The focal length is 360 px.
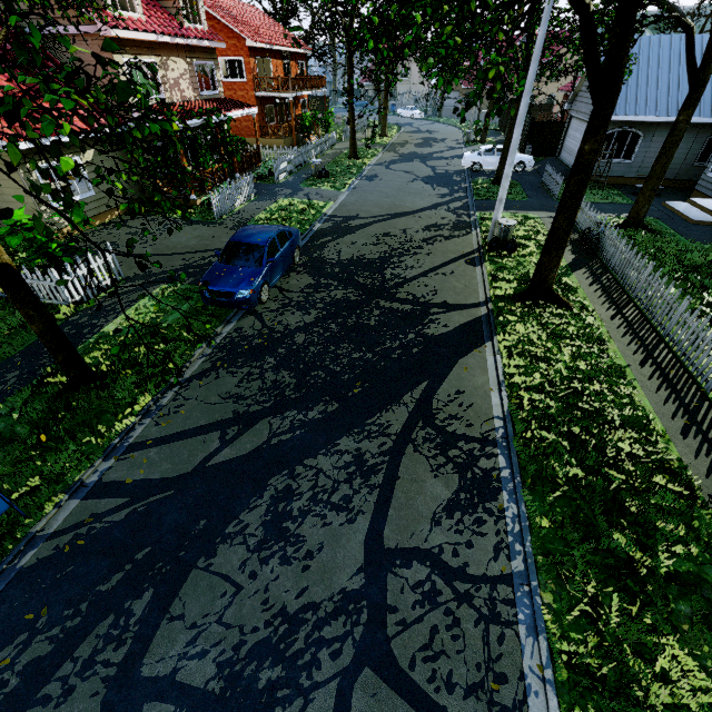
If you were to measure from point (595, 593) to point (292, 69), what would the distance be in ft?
139

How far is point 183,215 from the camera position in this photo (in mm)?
3840

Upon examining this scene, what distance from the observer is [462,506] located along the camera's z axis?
220 inches

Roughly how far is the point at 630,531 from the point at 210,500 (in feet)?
20.9

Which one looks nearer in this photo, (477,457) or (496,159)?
(477,457)

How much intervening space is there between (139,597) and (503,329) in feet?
29.9

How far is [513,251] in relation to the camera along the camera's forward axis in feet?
42.9

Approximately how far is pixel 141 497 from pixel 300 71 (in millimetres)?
44139

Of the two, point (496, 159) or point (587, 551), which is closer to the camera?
point (587, 551)

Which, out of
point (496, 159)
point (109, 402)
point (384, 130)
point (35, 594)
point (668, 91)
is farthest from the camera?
point (384, 130)

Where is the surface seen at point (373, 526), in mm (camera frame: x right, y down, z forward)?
(258, 2560, 5336)

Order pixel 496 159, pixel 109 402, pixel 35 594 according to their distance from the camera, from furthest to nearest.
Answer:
pixel 496 159, pixel 109 402, pixel 35 594

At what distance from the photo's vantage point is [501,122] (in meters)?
40.4

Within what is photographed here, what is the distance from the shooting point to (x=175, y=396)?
7477 millimetres

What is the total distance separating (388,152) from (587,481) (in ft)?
101

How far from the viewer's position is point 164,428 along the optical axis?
6.79 m

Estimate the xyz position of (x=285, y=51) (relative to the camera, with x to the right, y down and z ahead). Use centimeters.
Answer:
(-624, -2686, 3142)

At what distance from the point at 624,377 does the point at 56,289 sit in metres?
15.1

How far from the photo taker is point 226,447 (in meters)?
6.44

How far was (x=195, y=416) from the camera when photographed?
7.02 metres

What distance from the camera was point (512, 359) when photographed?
835cm

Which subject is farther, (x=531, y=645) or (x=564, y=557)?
(x=564, y=557)

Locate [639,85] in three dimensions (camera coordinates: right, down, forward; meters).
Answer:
(14.74, -14.10, 18.53)
